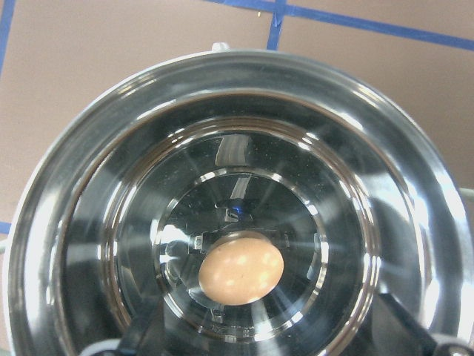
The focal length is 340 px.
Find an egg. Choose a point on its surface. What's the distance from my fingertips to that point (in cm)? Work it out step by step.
Where the fingertips would meet: at (265, 302), depth ≈ 16.0 cm
Egg: at (240, 268), depth ≈ 23.0 cm
Ahead = object depth - fingertip depth = 23.0 - 16.0 = 7.0 cm
Right of the fingertips ≈ -1.2 cm
Down from the fingertips ≈ 0.2 cm
Total distance = √(ahead² + right² + down²) = √(7.0² + (-1.2)² + 0.2²) = 7.1 cm
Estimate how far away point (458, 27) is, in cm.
31.9
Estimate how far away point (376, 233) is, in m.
0.233
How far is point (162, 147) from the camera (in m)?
0.224
